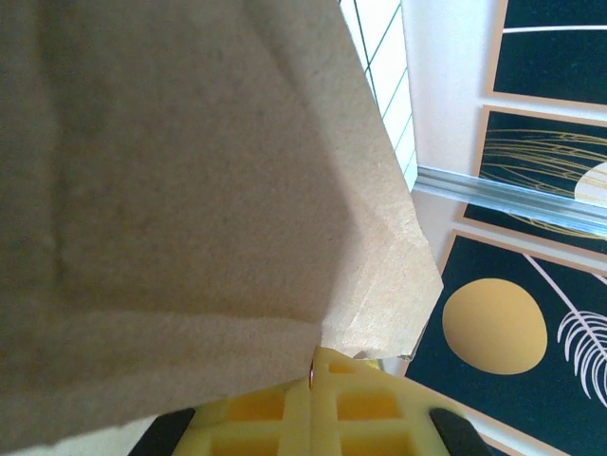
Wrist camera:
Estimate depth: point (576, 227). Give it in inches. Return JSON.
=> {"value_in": 28.0}
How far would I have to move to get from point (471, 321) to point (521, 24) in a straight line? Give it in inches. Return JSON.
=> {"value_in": 19.8}
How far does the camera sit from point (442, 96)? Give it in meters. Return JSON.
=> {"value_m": 0.609}
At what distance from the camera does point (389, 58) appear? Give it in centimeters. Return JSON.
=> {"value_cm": 47.0}
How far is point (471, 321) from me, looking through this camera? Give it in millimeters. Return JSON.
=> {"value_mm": 713}
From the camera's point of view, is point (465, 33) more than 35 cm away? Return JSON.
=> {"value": true}
